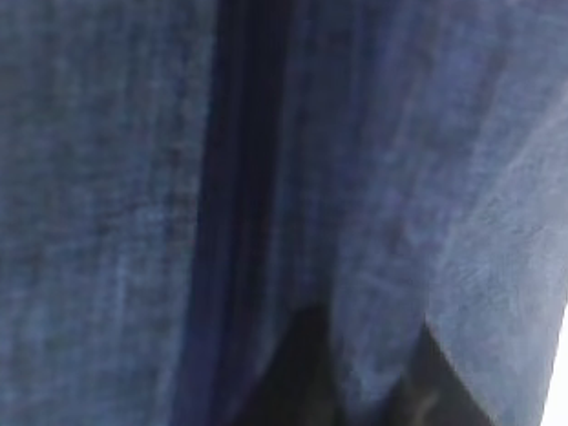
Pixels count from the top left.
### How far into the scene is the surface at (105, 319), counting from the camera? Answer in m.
0.112 metres.

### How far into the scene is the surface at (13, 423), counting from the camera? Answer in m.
0.112 metres.

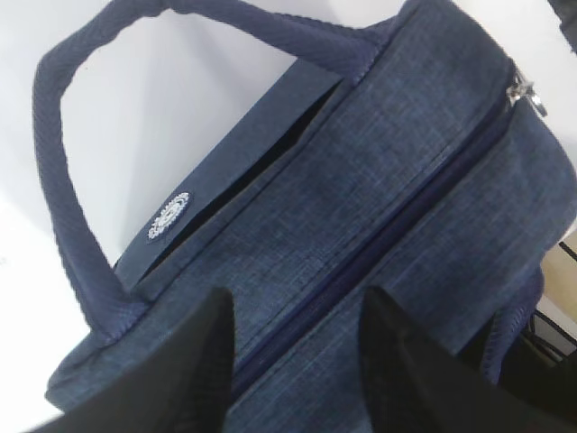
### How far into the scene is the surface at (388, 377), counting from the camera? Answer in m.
0.091 metres.

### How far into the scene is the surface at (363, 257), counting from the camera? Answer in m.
0.168 metres.

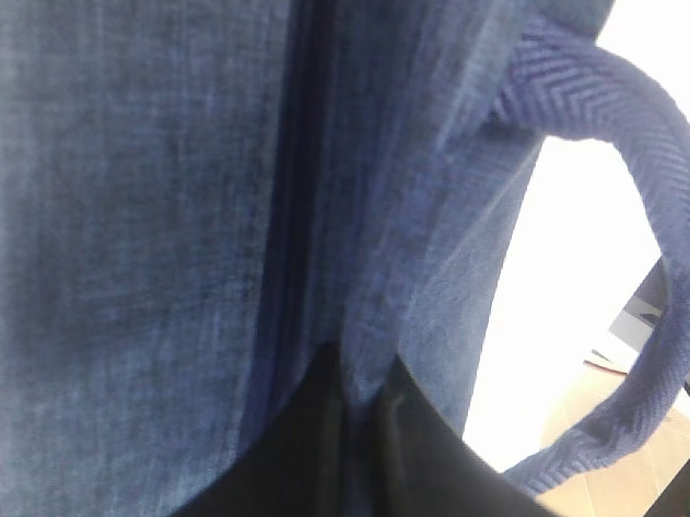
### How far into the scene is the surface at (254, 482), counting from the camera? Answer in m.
0.070 metres.

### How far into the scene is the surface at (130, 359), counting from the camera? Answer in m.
0.102 metres.

